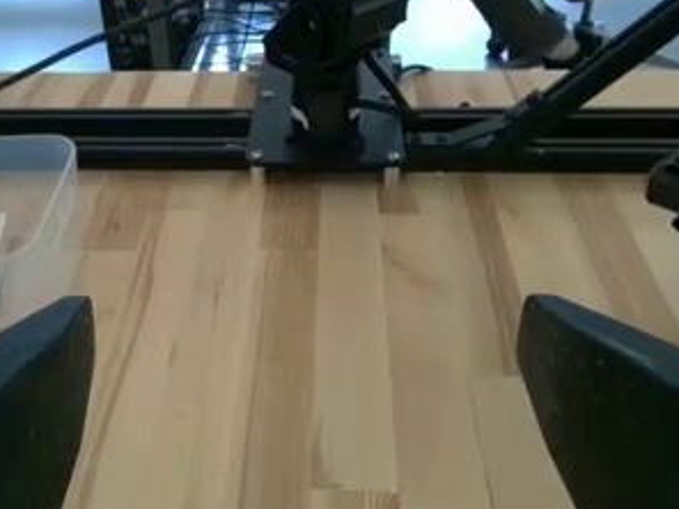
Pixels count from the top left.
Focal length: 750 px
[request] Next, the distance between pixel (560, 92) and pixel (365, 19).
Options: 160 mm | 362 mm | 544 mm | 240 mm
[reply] 160 mm
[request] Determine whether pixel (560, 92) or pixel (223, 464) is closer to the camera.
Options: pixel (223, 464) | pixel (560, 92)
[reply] pixel (223, 464)
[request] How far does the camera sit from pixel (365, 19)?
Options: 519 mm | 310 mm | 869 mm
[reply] 519 mm
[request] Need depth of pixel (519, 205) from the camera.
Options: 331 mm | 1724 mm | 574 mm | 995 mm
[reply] 574 mm
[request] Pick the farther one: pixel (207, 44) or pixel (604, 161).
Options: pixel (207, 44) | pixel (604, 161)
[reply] pixel (207, 44)
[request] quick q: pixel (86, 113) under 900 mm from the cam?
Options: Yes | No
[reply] Yes
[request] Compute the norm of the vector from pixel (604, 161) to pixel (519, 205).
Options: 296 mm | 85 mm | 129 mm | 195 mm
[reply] 85 mm
